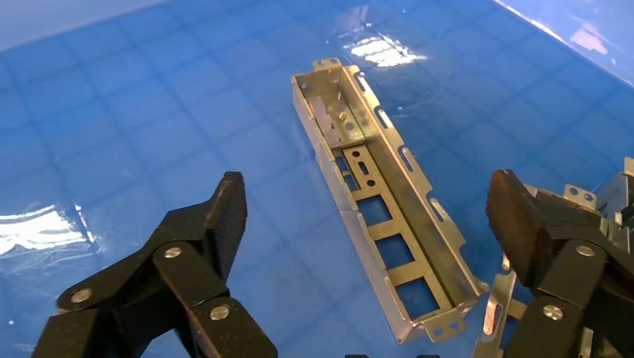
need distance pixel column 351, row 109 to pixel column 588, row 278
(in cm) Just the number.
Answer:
13.4
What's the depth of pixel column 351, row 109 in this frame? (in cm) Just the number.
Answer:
20.6
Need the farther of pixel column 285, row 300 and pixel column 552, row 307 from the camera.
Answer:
pixel column 285, row 300
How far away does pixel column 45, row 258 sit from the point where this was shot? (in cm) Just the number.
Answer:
17.1
